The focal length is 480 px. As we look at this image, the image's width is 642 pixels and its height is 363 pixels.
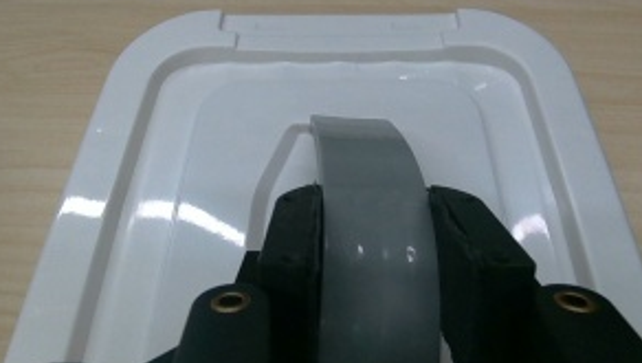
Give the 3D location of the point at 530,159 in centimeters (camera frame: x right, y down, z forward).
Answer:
(9.0, -0.9, 20.1)

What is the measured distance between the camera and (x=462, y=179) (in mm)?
199

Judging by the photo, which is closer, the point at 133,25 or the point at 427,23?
the point at 427,23

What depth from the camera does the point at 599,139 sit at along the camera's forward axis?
0.20m

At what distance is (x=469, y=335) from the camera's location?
7.8 cm

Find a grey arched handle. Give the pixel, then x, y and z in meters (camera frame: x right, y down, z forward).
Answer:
(363,157), at (0.011, -0.006, 0.122)

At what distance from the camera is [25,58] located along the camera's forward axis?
0.26 m

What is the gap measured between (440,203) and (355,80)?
0.482 feet

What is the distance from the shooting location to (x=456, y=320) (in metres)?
0.08

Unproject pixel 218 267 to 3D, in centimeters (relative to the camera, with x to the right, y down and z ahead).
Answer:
(-4.0, 3.4, 18.7)

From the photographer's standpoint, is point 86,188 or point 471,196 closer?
point 471,196

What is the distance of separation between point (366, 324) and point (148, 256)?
0.13 meters

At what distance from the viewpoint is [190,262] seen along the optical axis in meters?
0.19

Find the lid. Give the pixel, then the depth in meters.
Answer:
(141, 174), 0.215 meters

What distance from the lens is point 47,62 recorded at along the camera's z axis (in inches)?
10.20

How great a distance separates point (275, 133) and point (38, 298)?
0.376 feet

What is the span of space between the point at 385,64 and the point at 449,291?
0.560ft

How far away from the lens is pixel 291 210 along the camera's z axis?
0.09m

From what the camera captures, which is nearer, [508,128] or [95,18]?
[508,128]
